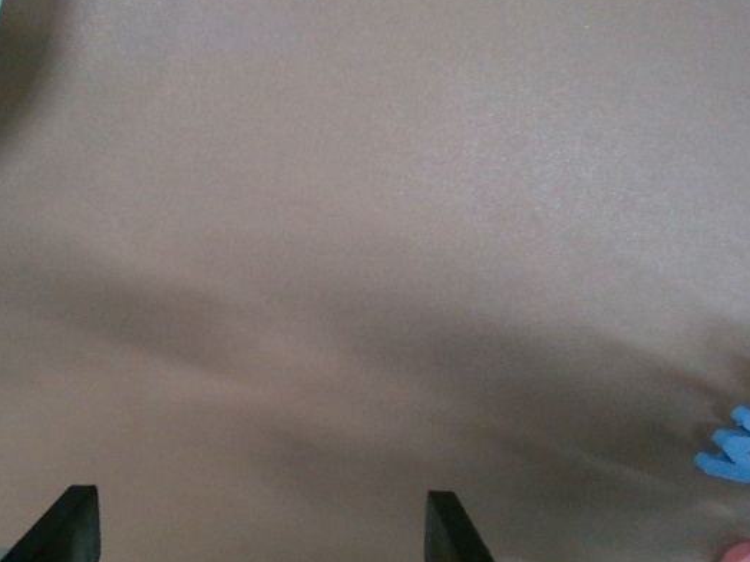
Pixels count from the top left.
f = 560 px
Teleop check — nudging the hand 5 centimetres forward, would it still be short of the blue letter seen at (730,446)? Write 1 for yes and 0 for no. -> 1
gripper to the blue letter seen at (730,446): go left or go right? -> right
